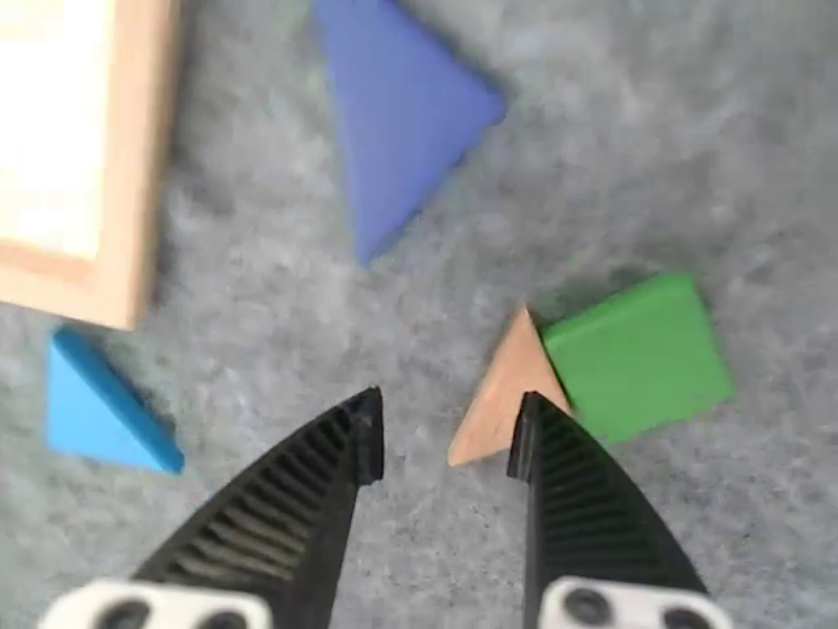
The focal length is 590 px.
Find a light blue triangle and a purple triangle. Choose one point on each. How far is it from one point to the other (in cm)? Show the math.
Light blue triangle: pixel (97, 419), depth ≈ 15.4 cm
Purple triangle: pixel (414, 110), depth ≈ 12.3 cm
Offset across the image ≈ 10.7 cm
Depth offset = 15.4 − 12.3 = 3.1 cm
Distance = √(offset across the image² + depth offset²) = √(10.7² + 3.1²) = 11.1 cm
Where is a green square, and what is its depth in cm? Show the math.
Location: (638, 366)
Edges: (568, 393), (712, 329)
Size in the image = √((712 − 568)² + (393 − 329)²) = 158 px
Real size ≈ 3.6 cm
Distance = focal length × real size ÷ size in the image = 590 × 3.6 ÷ 158 = 13.4 cm
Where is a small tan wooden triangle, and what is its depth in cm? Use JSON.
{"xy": [519, 370], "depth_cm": 14.8}
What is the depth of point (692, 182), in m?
0.13
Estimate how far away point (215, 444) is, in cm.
16.7
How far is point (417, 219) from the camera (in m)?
0.14
